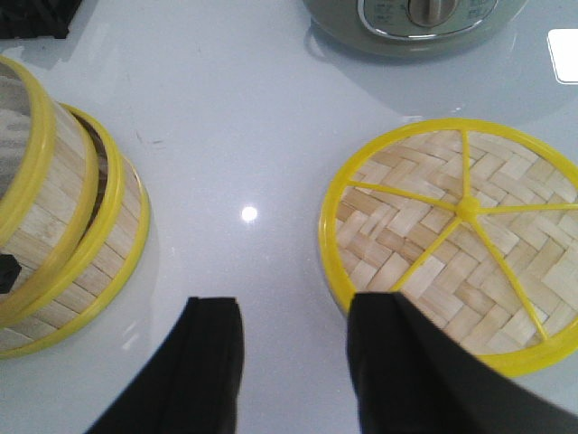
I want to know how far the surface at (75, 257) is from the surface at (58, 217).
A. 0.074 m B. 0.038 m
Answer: B.
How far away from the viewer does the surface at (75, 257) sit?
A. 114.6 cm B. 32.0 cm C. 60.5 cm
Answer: B.
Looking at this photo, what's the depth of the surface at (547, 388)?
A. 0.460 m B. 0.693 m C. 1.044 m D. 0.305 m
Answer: D.
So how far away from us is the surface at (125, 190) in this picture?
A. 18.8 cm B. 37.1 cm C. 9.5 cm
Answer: B.
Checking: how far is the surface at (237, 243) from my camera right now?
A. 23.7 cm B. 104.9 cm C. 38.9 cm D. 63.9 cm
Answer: C.
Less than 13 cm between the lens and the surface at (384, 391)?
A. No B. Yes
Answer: B.
